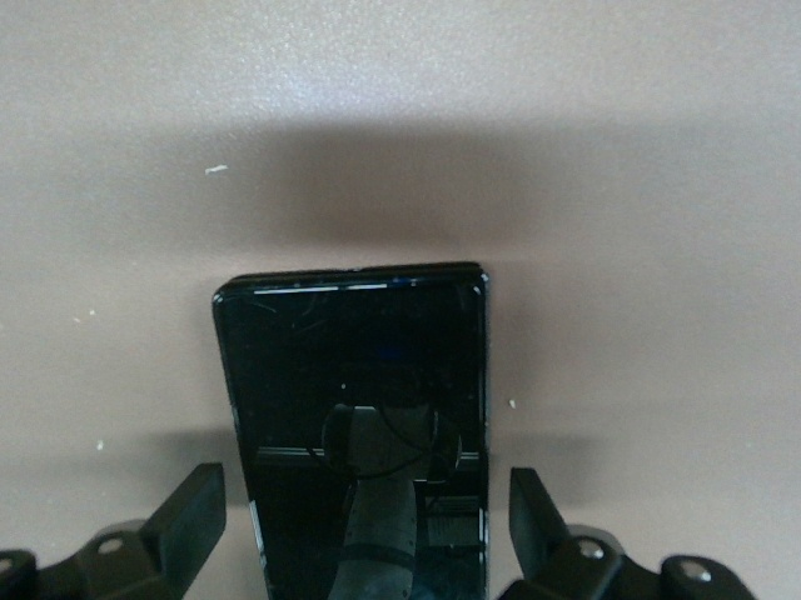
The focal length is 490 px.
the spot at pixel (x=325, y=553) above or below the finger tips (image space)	below
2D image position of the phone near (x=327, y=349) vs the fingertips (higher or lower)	higher
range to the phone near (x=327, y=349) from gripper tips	0.060 m
